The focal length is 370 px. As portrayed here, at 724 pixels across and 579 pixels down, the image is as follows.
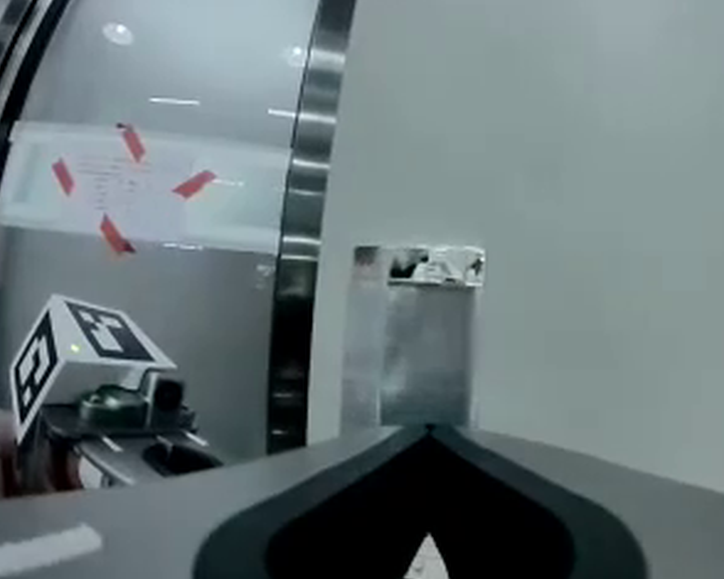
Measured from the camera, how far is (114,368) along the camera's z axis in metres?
0.202

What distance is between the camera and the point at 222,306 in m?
0.785

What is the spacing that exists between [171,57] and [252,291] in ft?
1.961

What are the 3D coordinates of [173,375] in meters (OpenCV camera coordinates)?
(-0.117, 0.054, 0.227)

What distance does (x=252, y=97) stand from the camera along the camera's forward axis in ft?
2.634

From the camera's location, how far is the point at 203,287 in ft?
2.561

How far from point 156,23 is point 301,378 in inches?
36.65

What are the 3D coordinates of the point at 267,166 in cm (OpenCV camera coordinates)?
(-21.6, -26.7, 80.5)

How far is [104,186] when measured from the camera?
0.753 meters

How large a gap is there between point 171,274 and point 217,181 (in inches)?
8.65

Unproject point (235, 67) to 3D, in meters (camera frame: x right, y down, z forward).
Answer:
(-0.321, -0.513, 0.800)

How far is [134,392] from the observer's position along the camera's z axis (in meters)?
0.210

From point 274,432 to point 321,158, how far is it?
60.1 cm

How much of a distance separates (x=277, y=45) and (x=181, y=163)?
0.368 metres

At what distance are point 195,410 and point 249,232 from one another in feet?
1.269

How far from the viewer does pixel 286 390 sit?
79.3 centimetres

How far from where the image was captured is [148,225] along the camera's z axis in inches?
30.18

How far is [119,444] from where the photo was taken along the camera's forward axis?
0.179 m
